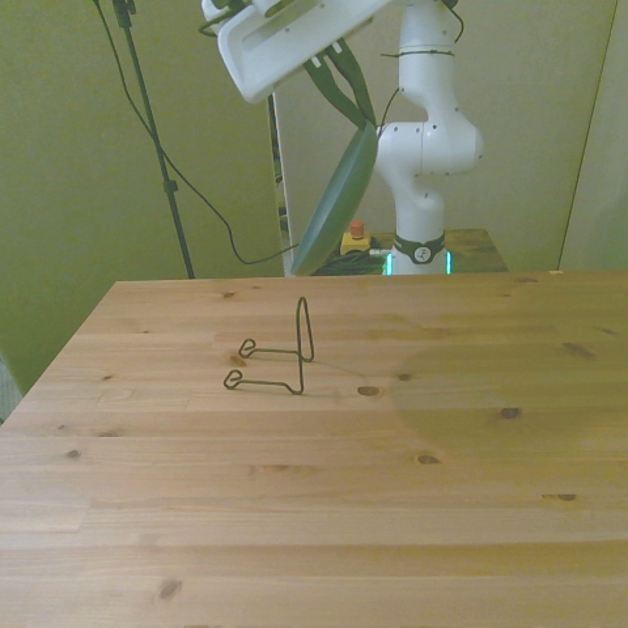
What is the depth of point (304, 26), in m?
0.535
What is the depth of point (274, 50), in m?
0.537
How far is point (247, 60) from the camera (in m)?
0.538
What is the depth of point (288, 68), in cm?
56.8
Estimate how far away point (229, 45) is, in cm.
53.3
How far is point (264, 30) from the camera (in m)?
0.534
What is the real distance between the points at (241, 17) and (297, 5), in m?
0.060
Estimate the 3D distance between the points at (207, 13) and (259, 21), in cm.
5.3
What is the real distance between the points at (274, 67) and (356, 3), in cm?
10.8
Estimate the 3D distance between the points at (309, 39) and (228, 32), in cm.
8.5
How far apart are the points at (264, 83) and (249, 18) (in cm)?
6.2
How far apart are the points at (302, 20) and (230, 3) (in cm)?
7.4
